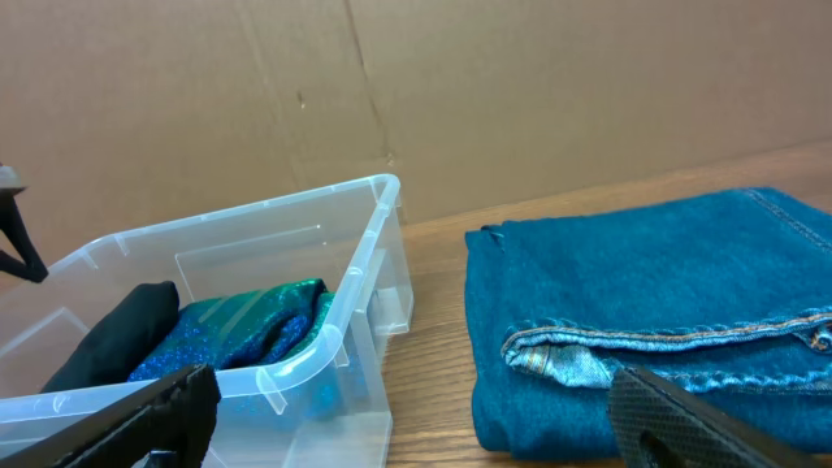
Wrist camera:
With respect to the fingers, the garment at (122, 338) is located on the left.
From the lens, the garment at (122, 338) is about 371 millimeters away.
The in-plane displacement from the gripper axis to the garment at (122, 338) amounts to 258 millimeters left and 169 millimeters down.
